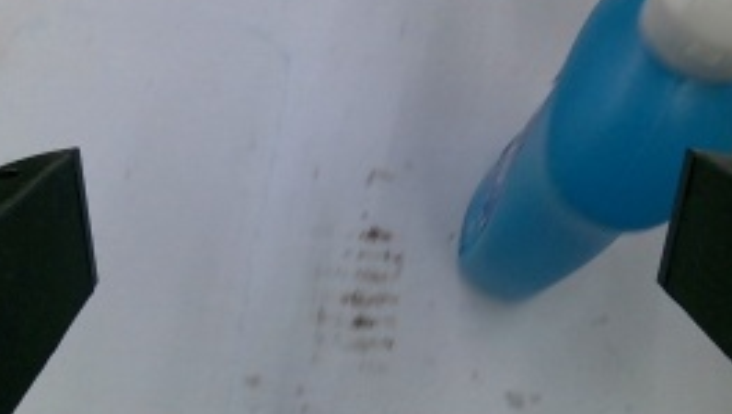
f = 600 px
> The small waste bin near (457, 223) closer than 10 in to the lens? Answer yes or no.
No small waste bin visible
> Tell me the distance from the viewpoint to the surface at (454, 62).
13.9 in
